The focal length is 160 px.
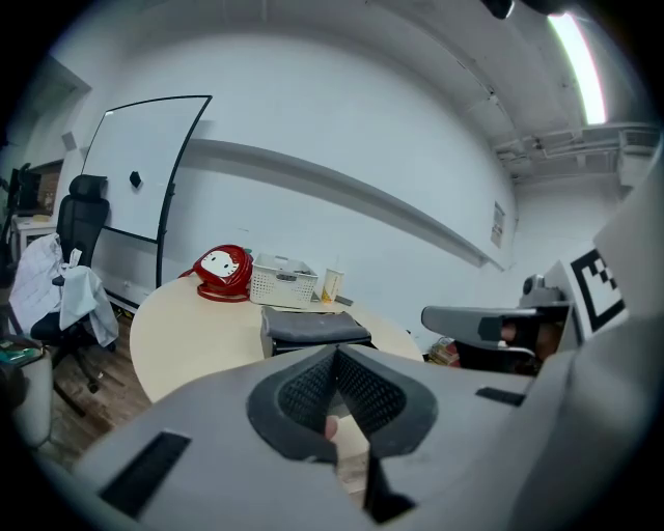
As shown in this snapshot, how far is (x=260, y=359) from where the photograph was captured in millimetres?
284

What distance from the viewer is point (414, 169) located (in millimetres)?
1004

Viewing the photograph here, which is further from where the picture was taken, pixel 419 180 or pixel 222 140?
pixel 419 180

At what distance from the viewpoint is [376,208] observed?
1137mm

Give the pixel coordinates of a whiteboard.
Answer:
[141, 166]

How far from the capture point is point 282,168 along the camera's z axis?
92.9cm

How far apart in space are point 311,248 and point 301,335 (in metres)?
0.83

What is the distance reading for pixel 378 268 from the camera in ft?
4.03

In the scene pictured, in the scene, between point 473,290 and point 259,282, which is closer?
point 259,282

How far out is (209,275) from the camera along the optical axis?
46.1 centimetres

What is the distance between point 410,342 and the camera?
52.6 centimetres

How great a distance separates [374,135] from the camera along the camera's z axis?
0.89 meters

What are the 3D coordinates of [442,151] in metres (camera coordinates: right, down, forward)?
(0.977, -1.019, 1.047)

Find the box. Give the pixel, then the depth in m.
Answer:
(311, 326), 0.337 m

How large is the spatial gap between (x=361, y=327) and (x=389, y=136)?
4.176 feet

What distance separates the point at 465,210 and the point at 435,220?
47.2 cm

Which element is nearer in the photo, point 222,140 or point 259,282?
point 259,282

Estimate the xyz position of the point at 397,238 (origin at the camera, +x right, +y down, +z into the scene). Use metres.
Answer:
(0.532, -0.227, 1.225)

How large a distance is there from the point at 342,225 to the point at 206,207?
954 mm
